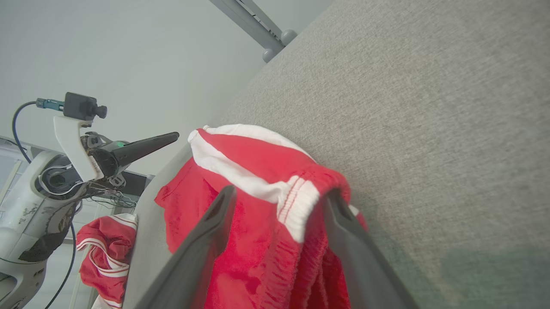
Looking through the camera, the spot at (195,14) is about 491 millimetres away.
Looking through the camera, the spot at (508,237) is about 81 millimetres away.
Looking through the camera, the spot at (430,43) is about 129 millimetres away.
